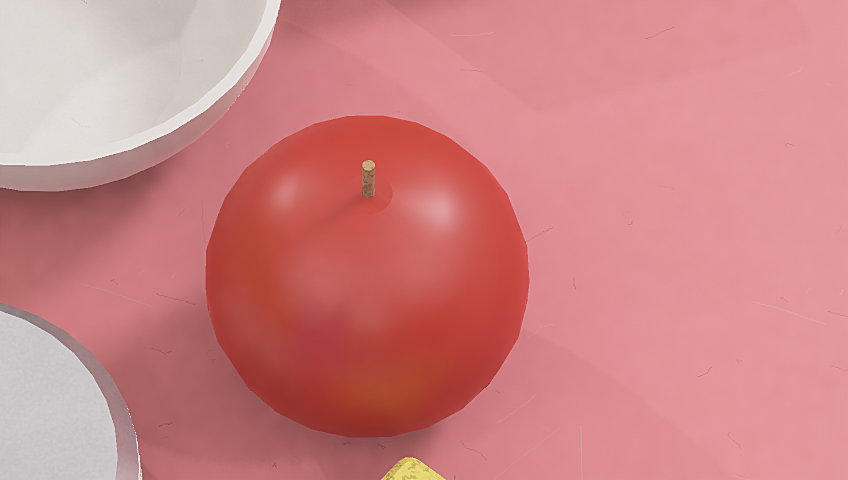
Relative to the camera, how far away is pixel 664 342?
1.897ft

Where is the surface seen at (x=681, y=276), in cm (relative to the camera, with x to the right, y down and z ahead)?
(5.9, 0.8, 58.8)

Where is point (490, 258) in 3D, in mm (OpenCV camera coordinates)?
(14, 4, 526)

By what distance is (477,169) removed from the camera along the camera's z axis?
53.8cm

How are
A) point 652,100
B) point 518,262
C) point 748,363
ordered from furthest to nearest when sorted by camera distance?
point 652,100
point 748,363
point 518,262

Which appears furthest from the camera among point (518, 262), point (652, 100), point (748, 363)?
point (652, 100)

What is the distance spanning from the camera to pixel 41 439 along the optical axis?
521 mm

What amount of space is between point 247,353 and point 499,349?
52 mm

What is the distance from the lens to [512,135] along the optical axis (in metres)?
0.608

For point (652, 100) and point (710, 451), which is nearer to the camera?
point (710, 451)

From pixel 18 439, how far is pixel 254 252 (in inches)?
2.40

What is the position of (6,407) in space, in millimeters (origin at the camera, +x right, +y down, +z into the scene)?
(-85, 34, 525)

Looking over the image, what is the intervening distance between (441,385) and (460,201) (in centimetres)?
3.8

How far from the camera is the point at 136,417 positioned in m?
0.564

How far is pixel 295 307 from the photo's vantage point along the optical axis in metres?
0.518

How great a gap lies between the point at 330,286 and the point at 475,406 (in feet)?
0.219

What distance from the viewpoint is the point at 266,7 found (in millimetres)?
577

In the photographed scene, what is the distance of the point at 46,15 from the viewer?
61.9 centimetres

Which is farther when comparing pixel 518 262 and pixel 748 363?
pixel 748 363

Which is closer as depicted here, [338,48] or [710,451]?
[710,451]

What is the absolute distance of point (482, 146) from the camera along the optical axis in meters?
0.606

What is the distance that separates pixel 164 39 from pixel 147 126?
2.6 cm
